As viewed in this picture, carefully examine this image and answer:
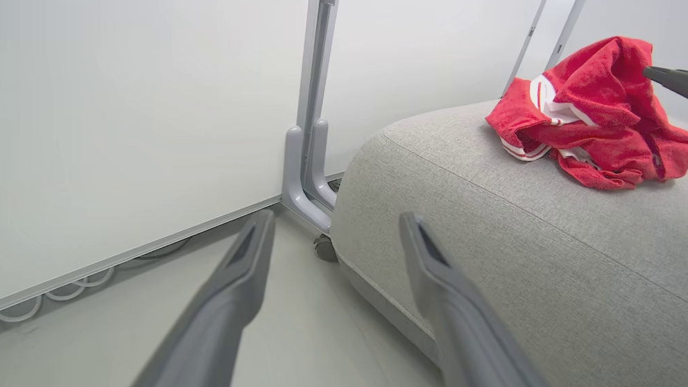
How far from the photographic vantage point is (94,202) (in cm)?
47.9

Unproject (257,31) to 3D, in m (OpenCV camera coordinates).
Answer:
(-0.139, -0.258, 0.536)

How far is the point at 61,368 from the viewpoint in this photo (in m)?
0.459

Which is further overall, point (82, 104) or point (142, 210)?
point (142, 210)

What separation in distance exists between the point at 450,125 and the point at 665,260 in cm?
29.2

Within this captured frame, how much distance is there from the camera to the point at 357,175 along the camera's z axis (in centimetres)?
51.1

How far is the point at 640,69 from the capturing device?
0.350 m

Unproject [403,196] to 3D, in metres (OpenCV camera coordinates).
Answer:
(0.078, 0.004, 0.441)

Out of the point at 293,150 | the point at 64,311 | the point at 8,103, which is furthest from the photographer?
the point at 293,150

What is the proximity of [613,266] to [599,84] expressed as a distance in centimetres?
19.6

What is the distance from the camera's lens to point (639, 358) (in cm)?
28.1

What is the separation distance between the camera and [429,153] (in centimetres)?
44.1

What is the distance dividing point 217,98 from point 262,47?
0.370 feet

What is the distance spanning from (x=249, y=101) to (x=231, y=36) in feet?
0.361

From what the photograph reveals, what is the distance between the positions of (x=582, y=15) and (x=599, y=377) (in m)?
1.368

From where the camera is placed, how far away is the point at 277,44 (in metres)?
0.572

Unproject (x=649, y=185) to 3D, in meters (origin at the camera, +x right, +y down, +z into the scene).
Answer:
(0.364, -0.009, 0.386)

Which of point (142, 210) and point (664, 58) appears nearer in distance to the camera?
point (142, 210)

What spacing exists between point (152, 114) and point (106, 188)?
12.8 cm

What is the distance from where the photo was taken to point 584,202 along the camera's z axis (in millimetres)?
349

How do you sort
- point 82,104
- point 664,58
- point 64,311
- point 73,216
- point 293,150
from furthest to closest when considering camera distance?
1. point 664,58
2. point 293,150
3. point 64,311
4. point 73,216
5. point 82,104

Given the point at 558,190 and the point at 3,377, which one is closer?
the point at 558,190

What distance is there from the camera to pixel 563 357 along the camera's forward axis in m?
0.326
